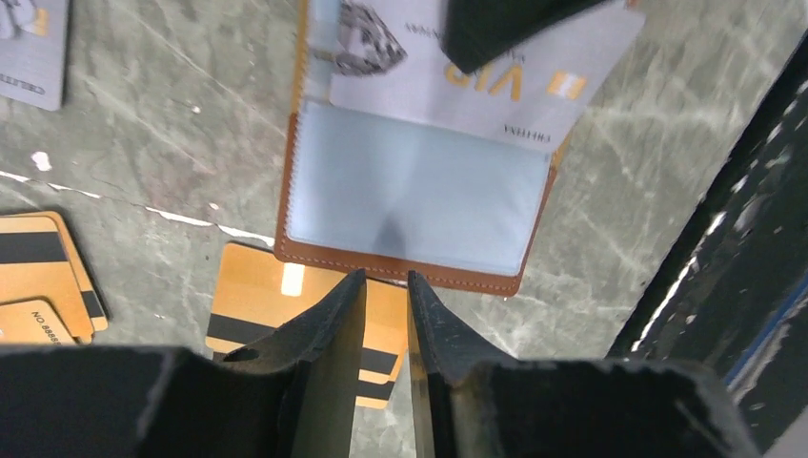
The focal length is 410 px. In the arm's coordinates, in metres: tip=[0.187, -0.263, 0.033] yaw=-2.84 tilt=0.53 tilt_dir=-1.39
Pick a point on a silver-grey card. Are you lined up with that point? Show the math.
Silver-grey card: pixel (31, 52)
Spot straight below the gripper: (384, 253)
Error right in the picture ≈ -0.114 m
Error up in the picture ≈ 0.076 m
Picture right, in the arm's axes = (cos(yaw), sin(yaw)) = (cos(-2.84), sin(-2.84)) = (-0.955, -0.297)
Picture up, in the arm's axes = (-sin(yaw), cos(yaw)) = (0.297, -0.955)
Move = error right × picture right + error up × picture up = -0.114 × (-0.955, -0.297) + 0.076 × (0.297, -0.955) = (0.131, -0.039) m
Goal = tip + move = (0.187, -0.263) + (0.131, -0.039) = (0.318, -0.302) m
Distance to move = √(0.131² + (-0.039)²) = 0.137 m
Lined up (within 0.02 m)? 0.137 ≥ 0.02, so no
